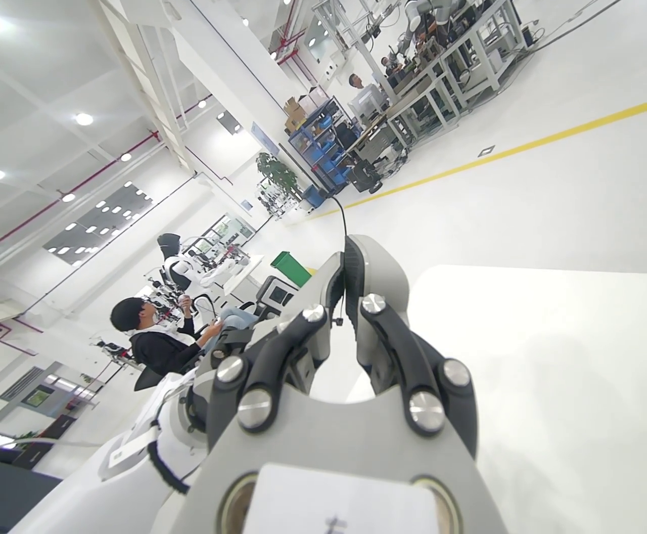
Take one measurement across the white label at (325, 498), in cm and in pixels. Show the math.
Real size ≈ 3.4 cm
Edges: (252, 498), (433, 498)
Size in the image = 433 - 252 = 181 px
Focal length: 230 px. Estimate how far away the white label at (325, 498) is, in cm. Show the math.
Distance from the camera = focal length × real size / size in the image = 230 × 3.4 / 181 = 4.3 cm
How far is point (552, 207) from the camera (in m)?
1.246
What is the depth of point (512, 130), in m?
2.050
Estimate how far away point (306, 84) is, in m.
5.772
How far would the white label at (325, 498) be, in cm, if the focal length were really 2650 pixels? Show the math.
Distance from the camera = focal length × real size / size in the image = 2650 × 3.4 / 181 = 49.8 cm
